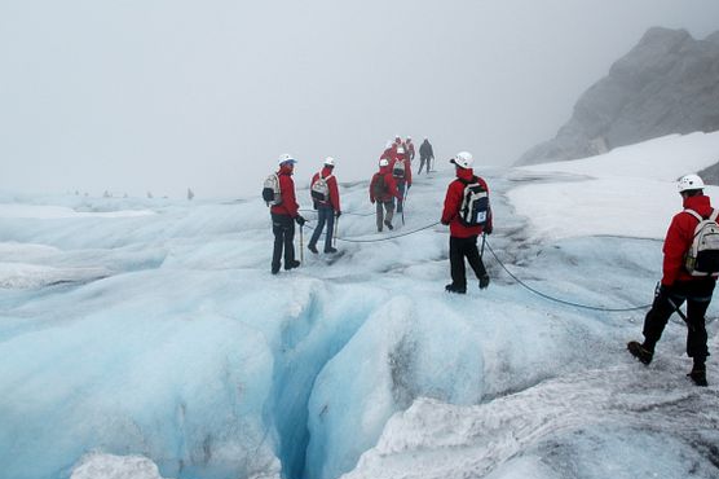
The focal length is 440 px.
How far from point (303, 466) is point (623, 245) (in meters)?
8.55

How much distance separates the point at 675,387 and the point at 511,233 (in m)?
7.39

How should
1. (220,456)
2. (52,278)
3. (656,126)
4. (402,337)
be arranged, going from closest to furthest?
(220,456) → (402,337) → (52,278) → (656,126)

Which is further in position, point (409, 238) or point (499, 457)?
point (409, 238)

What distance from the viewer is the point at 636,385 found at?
5.37 meters

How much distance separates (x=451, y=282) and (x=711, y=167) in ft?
90.0

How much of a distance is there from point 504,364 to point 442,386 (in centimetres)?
93

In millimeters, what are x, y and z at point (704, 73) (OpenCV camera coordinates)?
(38578, -18544, 44341)

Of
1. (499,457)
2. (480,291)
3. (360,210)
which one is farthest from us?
(360,210)

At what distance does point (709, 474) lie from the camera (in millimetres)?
3747

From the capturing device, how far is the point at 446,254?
11099 mm

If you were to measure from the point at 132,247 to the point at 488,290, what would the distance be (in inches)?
464

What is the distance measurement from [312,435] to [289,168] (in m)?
5.43

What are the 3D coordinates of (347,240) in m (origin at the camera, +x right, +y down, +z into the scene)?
(-0.30, -0.02, 12.75)

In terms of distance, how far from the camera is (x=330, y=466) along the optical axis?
5.51 meters

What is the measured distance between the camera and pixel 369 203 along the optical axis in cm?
1753

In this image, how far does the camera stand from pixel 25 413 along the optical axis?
5.47 metres

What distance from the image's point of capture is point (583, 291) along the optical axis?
8155 millimetres

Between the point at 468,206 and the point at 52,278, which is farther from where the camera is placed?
the point at 52,278

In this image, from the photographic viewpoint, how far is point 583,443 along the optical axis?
422 cm

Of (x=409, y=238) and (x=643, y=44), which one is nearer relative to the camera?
(x=409, y=238)

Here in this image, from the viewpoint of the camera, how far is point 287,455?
6.23 meters

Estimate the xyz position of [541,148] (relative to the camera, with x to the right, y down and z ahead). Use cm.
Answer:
(2581, -1292, 5893)
